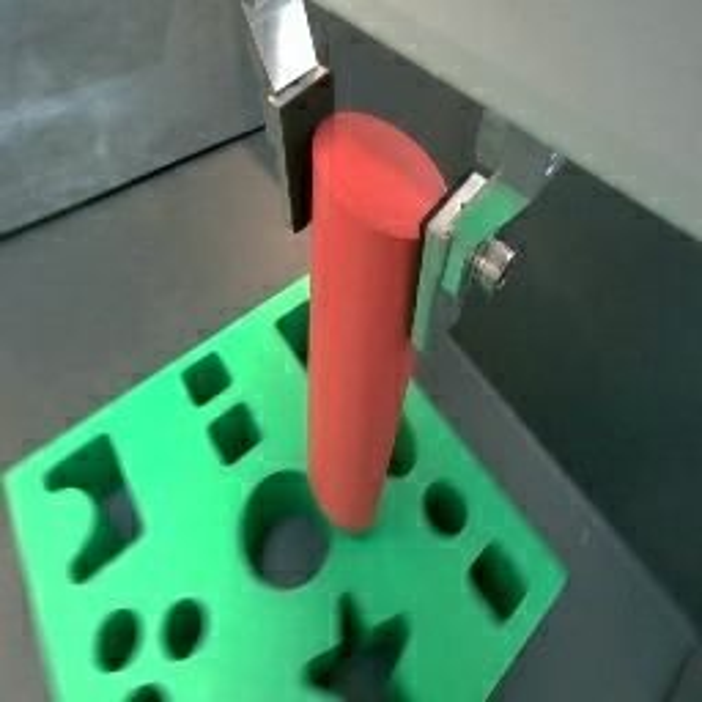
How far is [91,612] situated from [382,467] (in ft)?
0.513

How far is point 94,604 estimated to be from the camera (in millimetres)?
214

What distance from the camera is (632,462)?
27.7 centimetres

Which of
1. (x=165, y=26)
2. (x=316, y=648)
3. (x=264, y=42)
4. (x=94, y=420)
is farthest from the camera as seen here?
(x=165, y=26)

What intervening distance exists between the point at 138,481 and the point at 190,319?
0.488ft

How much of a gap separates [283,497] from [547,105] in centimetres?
23.8

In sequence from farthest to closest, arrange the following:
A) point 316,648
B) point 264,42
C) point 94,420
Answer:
1. point 94,420
2. point 316,648
3. point 264,42

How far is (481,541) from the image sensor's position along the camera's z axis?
23.9cm

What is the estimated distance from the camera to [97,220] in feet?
1.407

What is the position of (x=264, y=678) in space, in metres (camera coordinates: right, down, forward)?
(-0.037, 0.117, 0.202)

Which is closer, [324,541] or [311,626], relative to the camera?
[311,626]

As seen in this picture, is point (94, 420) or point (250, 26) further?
point (94, 420)

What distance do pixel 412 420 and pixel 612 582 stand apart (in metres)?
0.156

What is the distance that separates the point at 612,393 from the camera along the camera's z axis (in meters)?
0.278

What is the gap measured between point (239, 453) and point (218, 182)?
0.264 meters

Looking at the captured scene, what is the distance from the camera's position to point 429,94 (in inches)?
13.35

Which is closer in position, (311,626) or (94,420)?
(311,626)

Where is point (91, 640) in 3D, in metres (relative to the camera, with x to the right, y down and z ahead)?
(-0.122, 0.106, 0.207)

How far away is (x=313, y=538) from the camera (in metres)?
0.282

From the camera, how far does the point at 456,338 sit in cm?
36.8

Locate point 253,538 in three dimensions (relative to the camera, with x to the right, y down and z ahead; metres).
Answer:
(-0.056, 0.088, 0.266)

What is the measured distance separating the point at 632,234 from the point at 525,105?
0.229m

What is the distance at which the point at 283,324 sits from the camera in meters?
0.318
